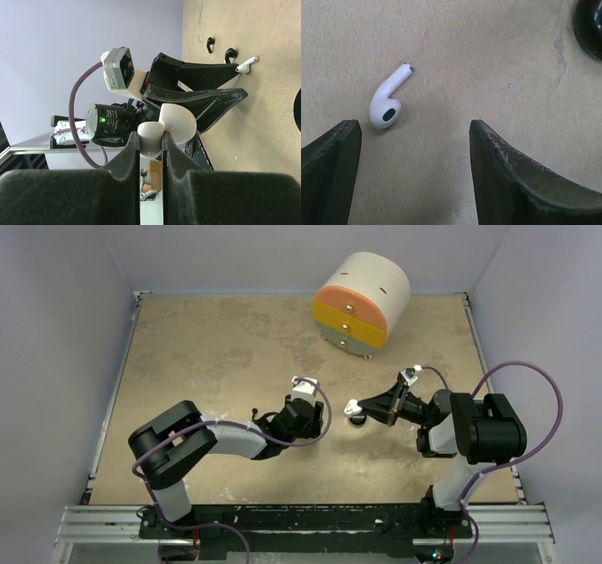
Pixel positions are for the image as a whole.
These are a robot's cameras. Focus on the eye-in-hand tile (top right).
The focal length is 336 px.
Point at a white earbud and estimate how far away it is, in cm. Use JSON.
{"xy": [388, 99], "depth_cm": 15.1}
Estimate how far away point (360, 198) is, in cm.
15.2
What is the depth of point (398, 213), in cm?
15.5
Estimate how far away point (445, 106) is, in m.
0.165
